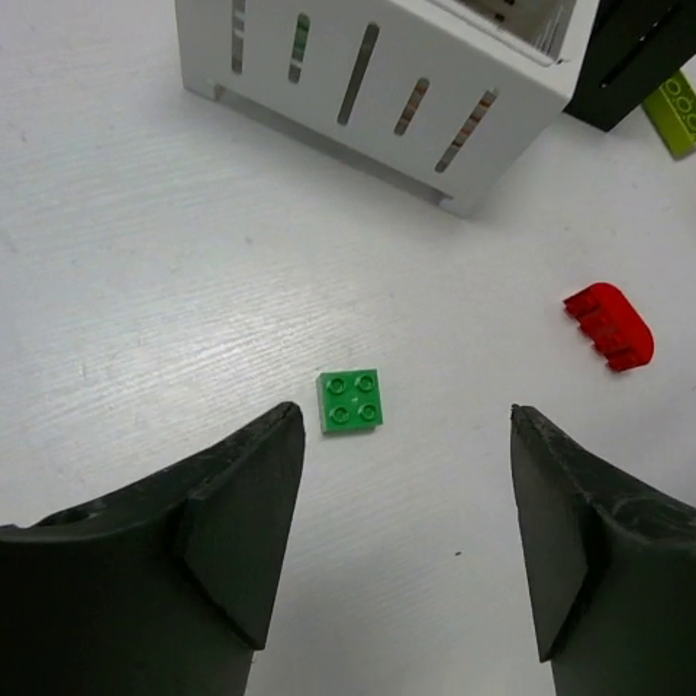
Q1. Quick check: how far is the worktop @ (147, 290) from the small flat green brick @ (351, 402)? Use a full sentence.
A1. In the real scene, the worktop @ (147, 290) and the small flat green brick @ (351, 402) are separated by 127 mm, point to point.

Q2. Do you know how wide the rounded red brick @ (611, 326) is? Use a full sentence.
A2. From the image, the width of the rounded red brick @ (611, 326) is estimated at 34 mm.

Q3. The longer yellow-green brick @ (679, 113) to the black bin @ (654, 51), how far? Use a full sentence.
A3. Between the longer yellow-green brick @ (679, 113) and the black bin @ (654, 51), the distance is 101 mm.

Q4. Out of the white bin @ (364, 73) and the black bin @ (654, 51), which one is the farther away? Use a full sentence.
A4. Comparing how far the white bin @ (364, 73) and the black bin @ (654, 51) are from the camera, the farther is the black bin.

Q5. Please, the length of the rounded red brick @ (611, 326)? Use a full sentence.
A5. Judging from the image, the rounded red brick @ (611, 326) is about 63 mm long.

